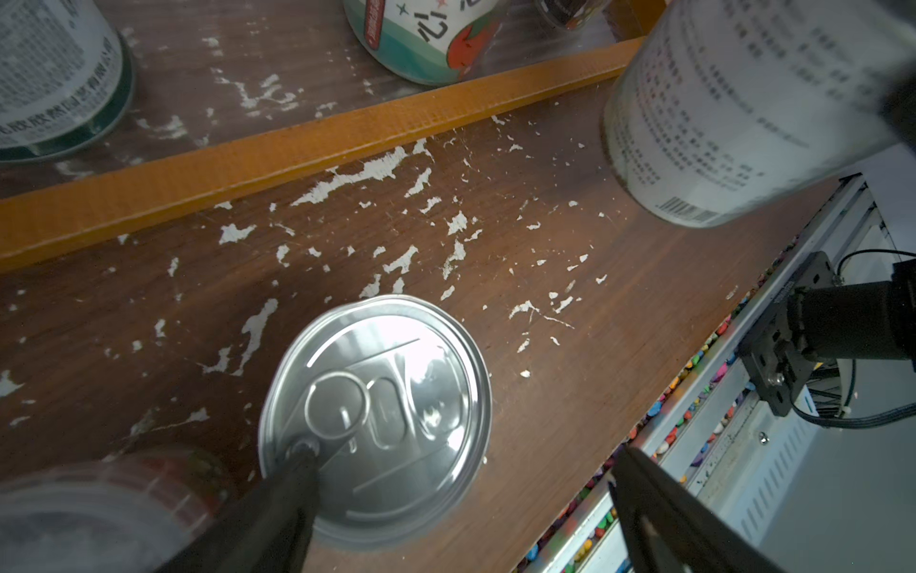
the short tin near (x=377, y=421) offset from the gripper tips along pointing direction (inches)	0.5
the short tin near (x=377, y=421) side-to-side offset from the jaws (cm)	left 2.8
